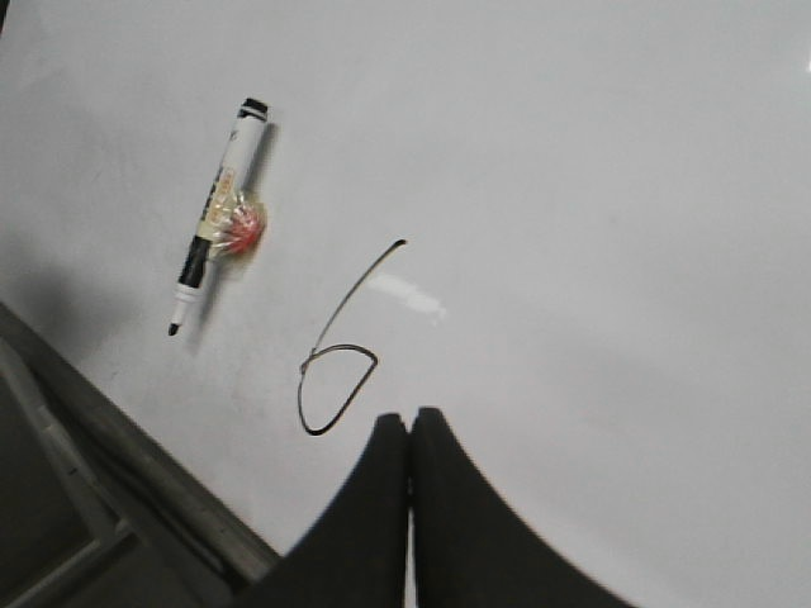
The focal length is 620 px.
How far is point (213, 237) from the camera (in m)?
0.350
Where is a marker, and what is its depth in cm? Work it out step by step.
Location: (251, 119)
Edge pixels: (174, 334), (258, 101)
Apparent span = √((258 - 174)² + (334 - 101)²) = 248 px
True span ≈ 14.2 cm
Depth = focal length · true span / apparent span = 620 · 14.2 / 248 = 35.5 cm
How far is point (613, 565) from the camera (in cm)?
22.3
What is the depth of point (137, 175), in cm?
45.2
